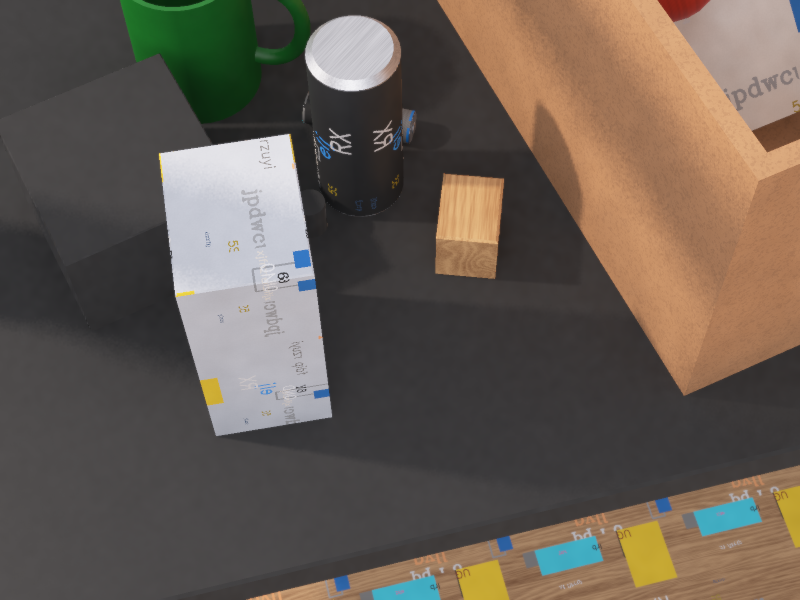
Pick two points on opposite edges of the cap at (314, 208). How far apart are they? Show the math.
True size ≈ 2.9 cm
Edge pixels: (311, 189), (319, 235)
Size in pixels = √((319 − 311)² + (235 − 189)²) = 47 px
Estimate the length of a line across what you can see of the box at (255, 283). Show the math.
True size ≈ 6.7 cm
Edge pixels: (175, 296), (314, 275)
Size in pixels = √((314 − 175)² + (296 − 275)²) = 141 px
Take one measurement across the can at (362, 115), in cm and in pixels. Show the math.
True size ≈ 5.1 cm
Edge pixels: (312, 118), (401, 113)
Size in pixels = √((401 − 312)² + (118 − 113)²) = 89 px
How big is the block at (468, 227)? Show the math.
True size ≈ 5.9 cm
Edge pixels: (464, 275), (473, 176)
Size in pixels = √((473 − 464)² + (275 − 176)²) = 99 px
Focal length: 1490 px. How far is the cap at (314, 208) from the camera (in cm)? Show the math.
Distance = focal length × true size / size in pixels = 1490 × 2.9 / 47 = 91.9 cm
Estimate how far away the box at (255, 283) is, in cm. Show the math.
Distance = focal length × true size / size in pixels = 1490 × 6.7 / 141 = 70.8 cm
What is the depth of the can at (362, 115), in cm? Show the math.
Distance = focal length × true size / size in pixels = 1490 × 5.1 / 89 = 85.4 cm
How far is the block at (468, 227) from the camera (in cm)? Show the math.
Distance = focal length × true size / size in pixels = 1490 × 5.9 / 99 = 88.8 cm
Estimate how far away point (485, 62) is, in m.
0.963
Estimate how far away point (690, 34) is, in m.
0.870
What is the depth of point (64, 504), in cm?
83.1
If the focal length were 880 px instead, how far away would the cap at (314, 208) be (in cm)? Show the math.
Distance = focal length × true size / size in pixels = 880 × 2.9 / 47 = 54.3 cm
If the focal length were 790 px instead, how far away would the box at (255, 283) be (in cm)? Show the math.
Distance = focal length × true size / size in pixels = 790 × 6.7 / 141 = 37.5 cm
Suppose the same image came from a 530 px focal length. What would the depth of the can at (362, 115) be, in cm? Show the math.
Distance = focal length × true size / size in pixels = 530 × 5.1 / 89 = 30.4 cm
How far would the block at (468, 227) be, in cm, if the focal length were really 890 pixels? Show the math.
Distance = focal length × true size / size in pixels = 890 × 5.9 / 99 = 53.0 cm
